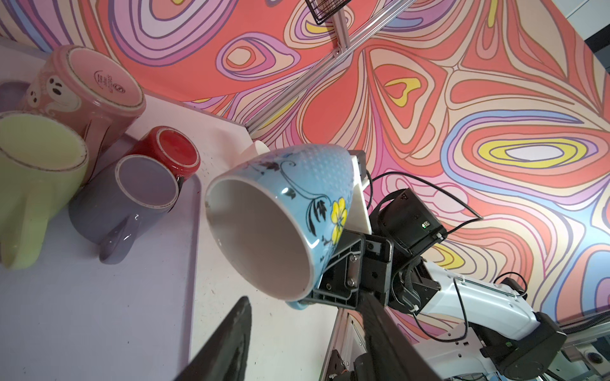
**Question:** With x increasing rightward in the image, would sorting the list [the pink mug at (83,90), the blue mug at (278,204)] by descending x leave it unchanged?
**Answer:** no

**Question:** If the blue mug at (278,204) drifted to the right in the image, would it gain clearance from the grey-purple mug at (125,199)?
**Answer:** yes

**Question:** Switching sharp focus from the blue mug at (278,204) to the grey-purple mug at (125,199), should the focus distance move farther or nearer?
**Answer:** farther

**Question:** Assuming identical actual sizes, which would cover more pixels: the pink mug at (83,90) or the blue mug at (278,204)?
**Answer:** the blue mug

